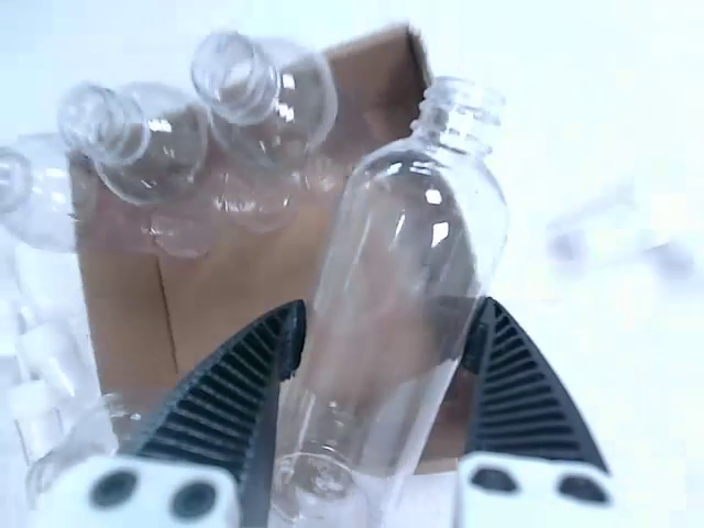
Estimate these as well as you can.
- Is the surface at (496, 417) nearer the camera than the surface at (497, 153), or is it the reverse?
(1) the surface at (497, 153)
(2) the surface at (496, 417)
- 2
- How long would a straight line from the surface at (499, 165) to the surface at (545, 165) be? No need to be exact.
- 0.02 m
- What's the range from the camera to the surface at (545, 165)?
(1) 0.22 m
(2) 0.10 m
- 1
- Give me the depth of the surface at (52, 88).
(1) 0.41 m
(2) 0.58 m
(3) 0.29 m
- 3
